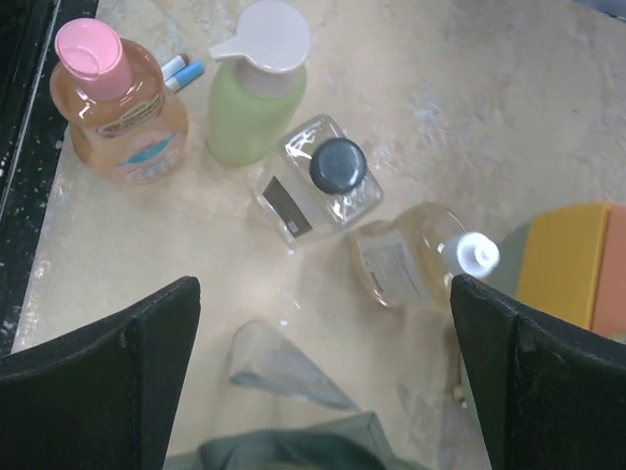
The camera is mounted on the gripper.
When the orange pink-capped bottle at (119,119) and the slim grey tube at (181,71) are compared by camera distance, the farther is the slim grey tube.
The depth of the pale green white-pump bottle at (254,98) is 298 millimeters.
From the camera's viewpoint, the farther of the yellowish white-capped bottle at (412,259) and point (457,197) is point (457,197).
